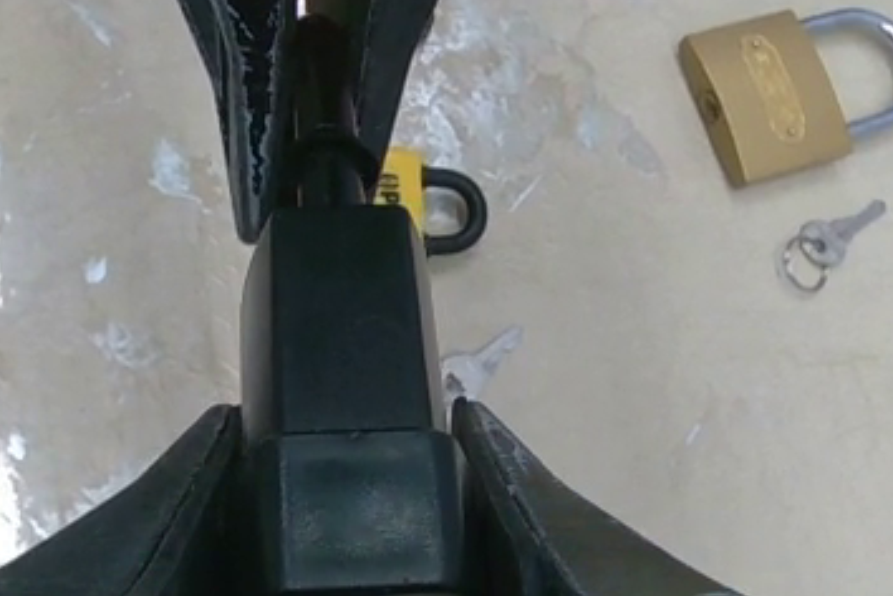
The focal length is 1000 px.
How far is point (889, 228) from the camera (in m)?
0.412
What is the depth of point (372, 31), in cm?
14.5
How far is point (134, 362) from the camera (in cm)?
36.8
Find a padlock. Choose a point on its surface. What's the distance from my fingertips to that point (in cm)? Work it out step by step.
Where the fingertips would meet: pixel (351, 423), depth: about 14.9 cm
Padlock: pixel (758, 74), depth: about 40.2 cm
Forward = object depth - fingertip depth = 40.2 - 14.9 = 25.3 cm
Right of the fingertips: about 16.3 cm
Down from the fingertips: about -11.1 cm
Total distance = sqrt(forward^2 + right^2 + down^2) = sqrt(25.3^2 + 16.3^2 + (-11.1)^2) = 32.1 cm
